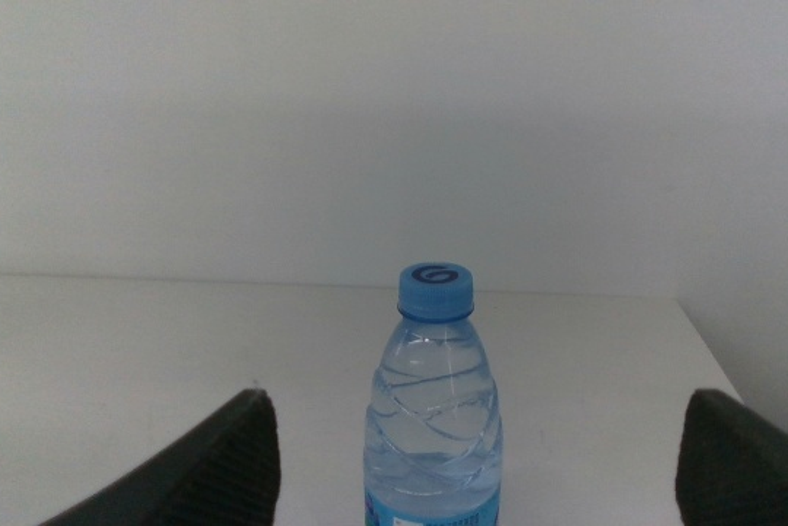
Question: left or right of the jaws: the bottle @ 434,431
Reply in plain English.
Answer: In this image, the bottle @ 434,431 sits on the gripper's left.

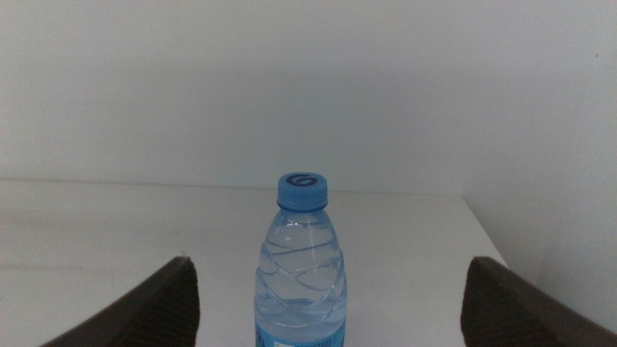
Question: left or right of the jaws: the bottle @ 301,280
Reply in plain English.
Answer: In this image, the bottle @ 301,280 sits on the gripper's left.

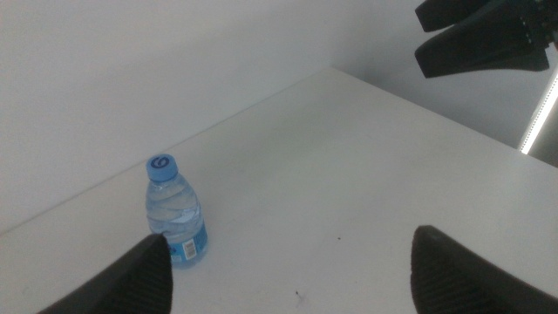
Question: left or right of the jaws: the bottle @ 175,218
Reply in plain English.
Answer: In this image, the bottle @ 175,218 sits on the gripper's left.

